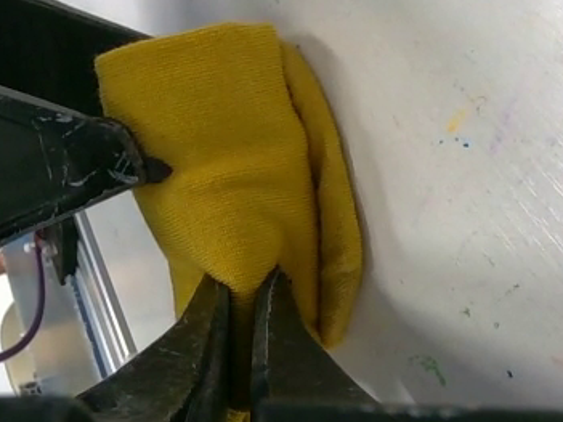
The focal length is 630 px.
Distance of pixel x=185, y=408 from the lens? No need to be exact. Approx. 0.07 m.
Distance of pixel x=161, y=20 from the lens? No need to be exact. Approx. 0.22 m.
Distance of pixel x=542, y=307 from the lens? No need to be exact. Approx. 0.10 m.
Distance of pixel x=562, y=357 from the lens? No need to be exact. Approx. 0.10 m.
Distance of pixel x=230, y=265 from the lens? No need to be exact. Approx. 0.13 m.
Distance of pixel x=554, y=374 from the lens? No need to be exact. Approx. 0.10 m.
